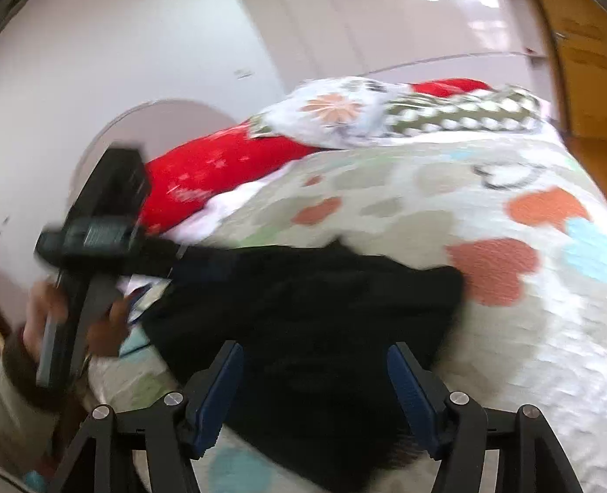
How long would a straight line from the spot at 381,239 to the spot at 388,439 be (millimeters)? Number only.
221
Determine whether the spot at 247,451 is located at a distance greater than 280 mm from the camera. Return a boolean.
False
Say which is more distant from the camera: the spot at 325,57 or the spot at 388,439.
spot at 325,57
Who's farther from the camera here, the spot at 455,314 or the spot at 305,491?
spot at 455,314
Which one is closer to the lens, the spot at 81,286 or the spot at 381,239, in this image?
spot at 81,286
